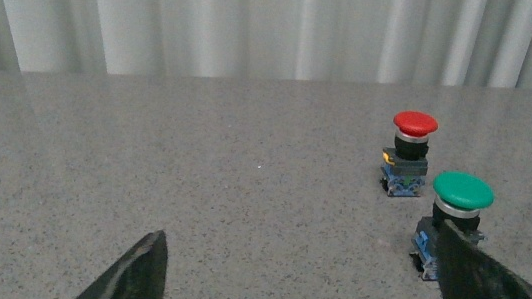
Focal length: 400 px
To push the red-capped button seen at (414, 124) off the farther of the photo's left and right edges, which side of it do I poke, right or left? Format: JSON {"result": "right"}
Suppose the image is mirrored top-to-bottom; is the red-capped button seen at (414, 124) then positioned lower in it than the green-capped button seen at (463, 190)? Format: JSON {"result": "yes"}
